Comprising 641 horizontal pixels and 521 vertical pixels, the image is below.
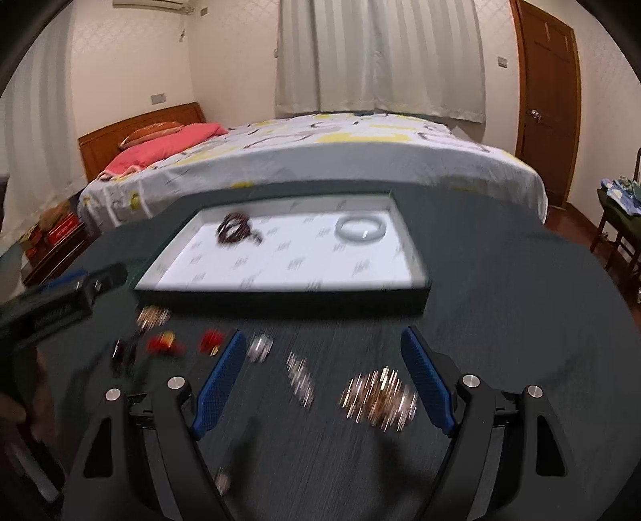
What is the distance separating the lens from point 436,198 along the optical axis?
43.3 centimetres

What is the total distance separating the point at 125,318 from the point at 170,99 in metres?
2.24

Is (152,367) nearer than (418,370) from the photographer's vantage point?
No

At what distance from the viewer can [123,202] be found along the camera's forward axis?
0.77 m

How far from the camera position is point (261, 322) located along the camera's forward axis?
221 mm

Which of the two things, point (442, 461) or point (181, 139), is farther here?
point (181, 139)

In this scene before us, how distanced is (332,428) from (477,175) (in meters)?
0.60

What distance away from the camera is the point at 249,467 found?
0.12 meters

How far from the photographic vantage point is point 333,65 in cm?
136.4

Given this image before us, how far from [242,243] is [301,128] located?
861 mm

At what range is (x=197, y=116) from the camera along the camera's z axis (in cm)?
177.7

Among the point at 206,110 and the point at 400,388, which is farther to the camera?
the point at 206,110

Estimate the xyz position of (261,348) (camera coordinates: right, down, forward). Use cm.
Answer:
(-5.2, 6.6, 19.3)

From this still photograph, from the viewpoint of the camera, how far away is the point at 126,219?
2.621 ft

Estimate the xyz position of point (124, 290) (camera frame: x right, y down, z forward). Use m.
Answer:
(-0.296, 0.032, 0.275)

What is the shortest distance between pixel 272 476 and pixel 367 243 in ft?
0.88

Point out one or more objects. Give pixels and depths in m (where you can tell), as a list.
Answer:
- white bangle (363, 229)
- dark red bead necklace (236, 231)
- gold bead (162, 343): 0.196 m
- shallow white-lined box (281, 297): 0.208 m

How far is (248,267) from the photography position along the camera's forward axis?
28.9cm
